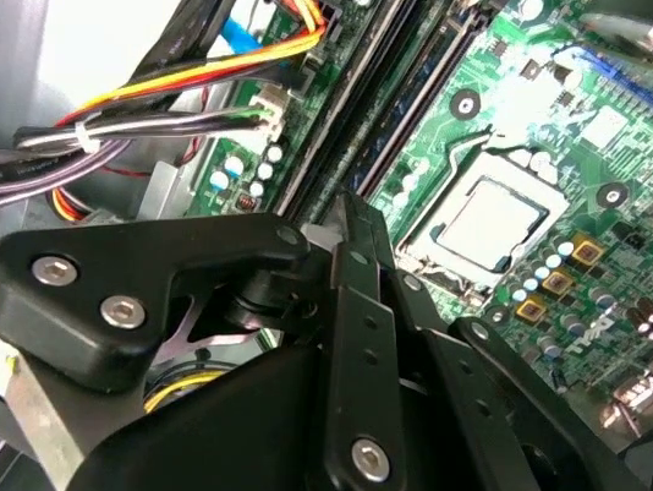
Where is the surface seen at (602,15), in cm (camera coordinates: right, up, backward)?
(7.7, 6.4, -13.6)

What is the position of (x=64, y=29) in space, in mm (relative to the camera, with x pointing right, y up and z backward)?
(-112, 92, -204)

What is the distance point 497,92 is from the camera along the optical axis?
0.613 ft

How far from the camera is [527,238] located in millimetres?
211

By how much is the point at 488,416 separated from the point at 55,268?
0.249ft

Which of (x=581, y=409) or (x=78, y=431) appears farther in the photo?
(x=581, y=409)

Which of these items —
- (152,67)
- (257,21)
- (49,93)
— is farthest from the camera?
(49,93)

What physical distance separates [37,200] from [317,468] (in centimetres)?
17.2

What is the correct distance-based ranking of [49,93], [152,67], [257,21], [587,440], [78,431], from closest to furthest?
[78,431], [587,440], [152,67], [257,21], [49,93]

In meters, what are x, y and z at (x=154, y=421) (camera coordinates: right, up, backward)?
(-0.023, -0.024, -0.064)

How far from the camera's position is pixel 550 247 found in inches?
8.52

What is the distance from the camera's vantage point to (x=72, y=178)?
0.529 ft

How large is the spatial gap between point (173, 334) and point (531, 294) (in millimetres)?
183

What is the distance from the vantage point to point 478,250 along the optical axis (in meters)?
0.216

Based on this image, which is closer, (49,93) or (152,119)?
(152,119)

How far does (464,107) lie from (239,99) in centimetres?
8.9

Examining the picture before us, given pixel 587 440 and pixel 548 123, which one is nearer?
pixel 587 440

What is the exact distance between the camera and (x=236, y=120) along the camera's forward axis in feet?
0.539

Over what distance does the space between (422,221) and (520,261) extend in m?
0.050

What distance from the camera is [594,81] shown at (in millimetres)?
182

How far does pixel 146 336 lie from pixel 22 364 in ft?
0.061

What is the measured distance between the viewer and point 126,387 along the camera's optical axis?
7.3 centimetres

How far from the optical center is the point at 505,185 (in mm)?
201
